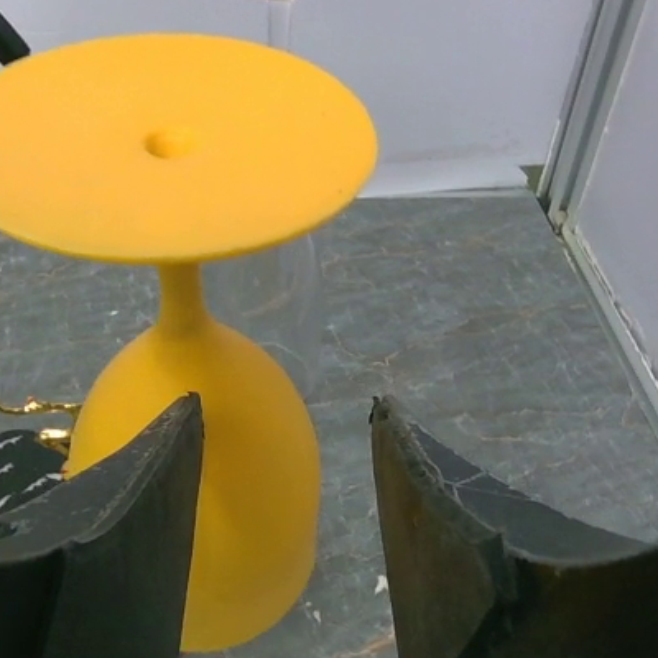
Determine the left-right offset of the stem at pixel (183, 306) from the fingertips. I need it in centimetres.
2.4 centimetres to the left
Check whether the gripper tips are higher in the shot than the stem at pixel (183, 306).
no
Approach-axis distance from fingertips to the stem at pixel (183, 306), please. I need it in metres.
0.019 metres
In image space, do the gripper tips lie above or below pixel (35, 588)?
above
